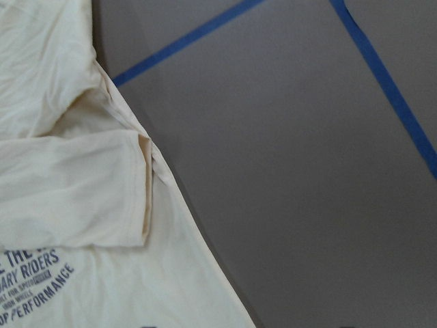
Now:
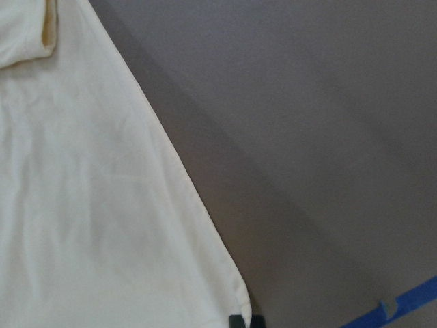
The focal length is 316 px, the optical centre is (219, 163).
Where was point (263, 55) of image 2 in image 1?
[317, 233]
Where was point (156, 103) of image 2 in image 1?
[218, 259]
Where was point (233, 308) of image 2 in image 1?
out of view
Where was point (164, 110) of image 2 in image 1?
[225, 266]
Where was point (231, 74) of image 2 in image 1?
[287, 245]
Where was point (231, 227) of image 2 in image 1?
out of view
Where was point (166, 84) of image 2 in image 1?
[228, 243]
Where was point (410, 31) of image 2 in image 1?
out of view
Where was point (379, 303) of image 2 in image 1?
out of view
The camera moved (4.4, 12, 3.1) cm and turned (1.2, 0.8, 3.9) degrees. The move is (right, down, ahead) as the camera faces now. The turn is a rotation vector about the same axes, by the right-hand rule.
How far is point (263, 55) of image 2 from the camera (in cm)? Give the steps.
In image 1: (317, 233)
Lens distortion: small
Corrected for the turn = (317, 233) rotated by (-1.2, -0.8, -3.9) degrees = (317, 233)
Disparity in y = 233 − 55 = 178 px
Pixels from centre = 233 − 163 = 70 px
Depth = (focal length × move down − pixels from centre × move ahead) / disparity = (316 × 12 − 70 × 3.1) / 178 = (3792 − 217) / 178 = 3575 / 178 = 20.1 cm
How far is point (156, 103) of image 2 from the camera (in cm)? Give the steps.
In image 1: (218, 259)
Lens distortion: small
Corrected for the turn = (218, 259) rotated by (-1.2, -0.8, -3.9) degrees = (220, 266)
Disparity in y = 266 − 103 = 163 px
Pixels from centre = 266 − 163 = 103 px
Depth = (focal length × move down − pixels from centre × move ahead) / disparity = (316 × 12 − 103 × 3.1) / 163 = (3792 − 319.3) / 163 = 3472.7 / 163 = 21.3 cm
